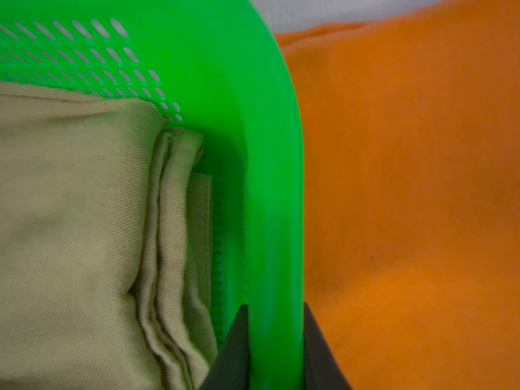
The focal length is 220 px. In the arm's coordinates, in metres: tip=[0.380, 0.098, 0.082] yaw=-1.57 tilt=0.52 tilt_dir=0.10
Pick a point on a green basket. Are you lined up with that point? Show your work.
Green basket: at (32, 35)
Where the gripper would land: (273, 317)
Offset right in the picture ≈ -0.100 m
Offset up in the picture ≈ 0.111 m
Picture right, in the arm's axes = (cos(yaw), sin(yaw)) = (cos(-1.57), sin(-1.57)) = (0.001, -1.000)
Picture up, in the arm's axes = (-sin(yaw), cos(yaw)) = (1.000, 0.001)
Move = offset right × picture right + offset up × picture up = -0.100 × (0.001, -1.000) + 0.111 × (1.000, 0.001) = (0.111, 0.100) m
Target = tip + move = (0.380, 0.098) + (0.111, 0.100) = (0.491, 0.198) m
Length of the move = √(0.111² + 0.100²) = 0.149 m
Lined up (within 0.02 m)? 0.149 ≥ 0.02, so no
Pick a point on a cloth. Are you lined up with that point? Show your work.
Cloth: at (443, 96)
Where the gripper would land: (273, 317)
Offset right in the picture ≈ 0.112 m
Offset up in the picture ≈ 0.115 m
Picture right, in the arm's axes = (cos(yaw), sin(yaw)) = (cos(-1.57), sin(-1.57)) = (0.001, -1.000)
Picture up, in the arm's axes = (-sin(yaw), cos(yaw)) = (1.000, 0.001)
Move = offset right × picture right + offset up × picture up = 0.112 × (0.001, -1.000) + 0.115 × (1.000, 0.001) = (0.115, -0.112) m
Target = tip + move = (0.380, 0.098) + (0.115, -0.112) = (0.495, -0.014) m
Length of the move = √(0.115² + (-0.112)²) = 0.161 m
Lined up (within 0.02 m)? 0.161 ≥ 0.02, so no
